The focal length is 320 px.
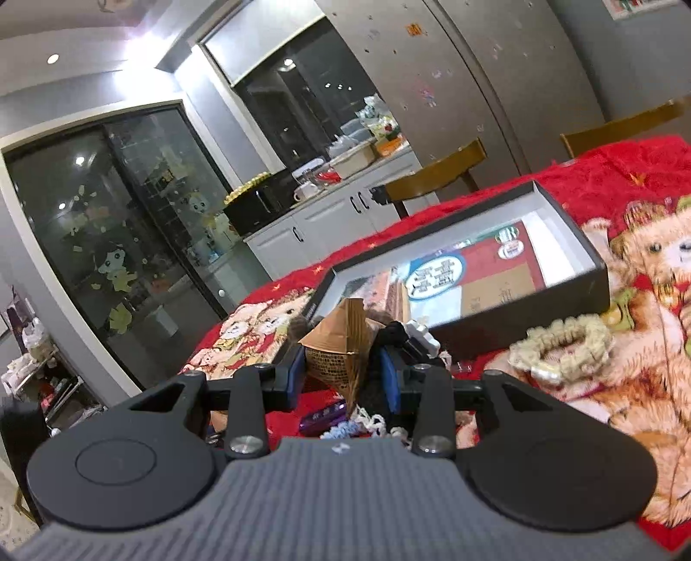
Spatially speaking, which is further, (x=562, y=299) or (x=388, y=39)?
(x=388, y=39)

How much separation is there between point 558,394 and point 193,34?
299.0 cm

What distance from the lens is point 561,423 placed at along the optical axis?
0.054 m

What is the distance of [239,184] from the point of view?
8.219 ft

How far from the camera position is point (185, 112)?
225.5cm

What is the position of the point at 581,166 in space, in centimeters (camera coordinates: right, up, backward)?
(36.2, 16.4, -36.6)

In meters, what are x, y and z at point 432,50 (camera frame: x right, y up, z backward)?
(0.379, 0.939, -1.075)

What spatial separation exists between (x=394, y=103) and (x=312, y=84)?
3.757 feet

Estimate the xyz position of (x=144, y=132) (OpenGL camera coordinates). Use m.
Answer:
(-1.456, 1.052, -1.892)

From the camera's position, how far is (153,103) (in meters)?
1.920

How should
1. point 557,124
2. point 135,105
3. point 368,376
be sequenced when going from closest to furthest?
point 368,376, point 557,124, point 135,105

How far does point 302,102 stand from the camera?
2.167m

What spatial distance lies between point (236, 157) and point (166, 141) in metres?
0.613

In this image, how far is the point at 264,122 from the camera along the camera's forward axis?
2328 mm

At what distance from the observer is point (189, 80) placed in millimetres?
2167

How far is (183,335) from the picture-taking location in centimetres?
178.9

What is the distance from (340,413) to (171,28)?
9.059 ft

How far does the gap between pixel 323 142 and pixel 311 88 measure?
433 mm

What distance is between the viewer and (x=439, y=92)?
1163mm

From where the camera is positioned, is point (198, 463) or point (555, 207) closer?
point (198, 463)

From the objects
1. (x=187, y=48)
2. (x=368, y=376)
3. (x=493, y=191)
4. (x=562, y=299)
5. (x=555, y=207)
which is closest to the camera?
(x=368, y=376)

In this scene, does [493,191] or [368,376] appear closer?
[368,376]

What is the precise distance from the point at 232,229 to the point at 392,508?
8.479ft
